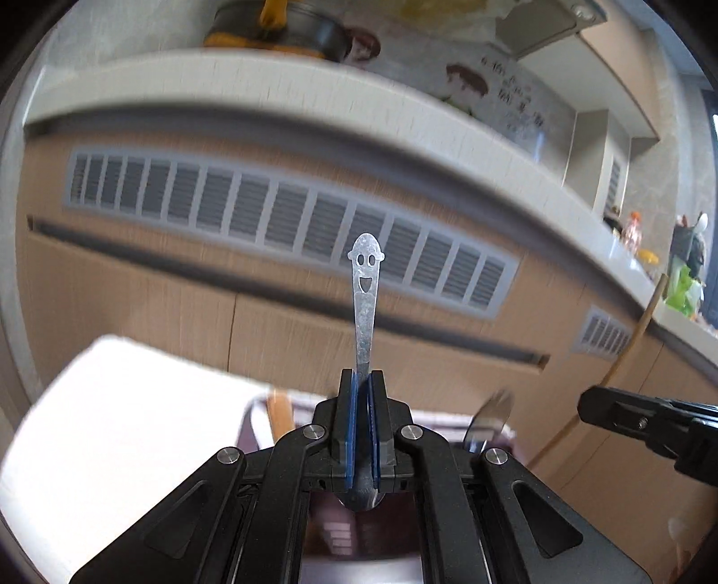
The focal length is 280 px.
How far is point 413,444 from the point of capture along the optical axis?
70 millimetres

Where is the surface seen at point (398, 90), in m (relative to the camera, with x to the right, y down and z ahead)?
(0.033, -0.183, 0.184)

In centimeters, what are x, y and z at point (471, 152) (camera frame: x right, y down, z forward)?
(10.2, -13.8, 21.0)

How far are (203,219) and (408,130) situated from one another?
0.673 feet

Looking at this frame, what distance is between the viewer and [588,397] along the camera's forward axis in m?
0.09

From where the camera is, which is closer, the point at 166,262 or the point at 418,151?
the point at 418,151

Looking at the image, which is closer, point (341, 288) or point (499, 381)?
point (341, 288)

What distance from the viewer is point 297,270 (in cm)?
25.8

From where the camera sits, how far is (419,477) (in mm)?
60

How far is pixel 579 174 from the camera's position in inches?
27.93

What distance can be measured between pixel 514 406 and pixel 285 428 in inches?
15.49

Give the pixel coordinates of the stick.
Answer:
(637, 333)

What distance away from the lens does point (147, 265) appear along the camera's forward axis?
24.0 centimetres

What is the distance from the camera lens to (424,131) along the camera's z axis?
0.20m

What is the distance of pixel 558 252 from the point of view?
0.934 ft

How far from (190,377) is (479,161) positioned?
36.7cm

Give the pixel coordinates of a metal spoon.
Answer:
[366, 288]

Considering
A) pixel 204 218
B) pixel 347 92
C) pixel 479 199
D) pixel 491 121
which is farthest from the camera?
pixel 491 121

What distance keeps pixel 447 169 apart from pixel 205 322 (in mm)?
290
